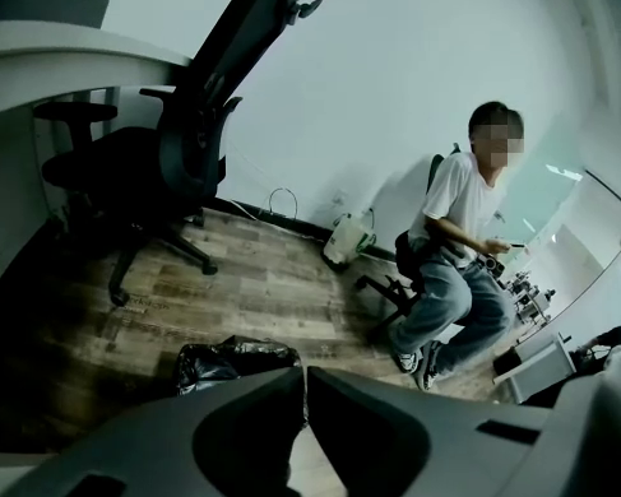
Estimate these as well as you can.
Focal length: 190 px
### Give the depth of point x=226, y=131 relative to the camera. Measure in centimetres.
57.3

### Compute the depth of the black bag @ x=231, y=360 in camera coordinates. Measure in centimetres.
37.4

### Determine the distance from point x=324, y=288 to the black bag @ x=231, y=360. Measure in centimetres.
78.4

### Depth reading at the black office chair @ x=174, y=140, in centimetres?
39.1

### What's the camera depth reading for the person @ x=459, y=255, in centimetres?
73.2

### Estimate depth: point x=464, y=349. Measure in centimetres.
75.4

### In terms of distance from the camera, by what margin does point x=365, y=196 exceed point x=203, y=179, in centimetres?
79.1

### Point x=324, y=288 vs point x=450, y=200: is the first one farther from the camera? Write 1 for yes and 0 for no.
1

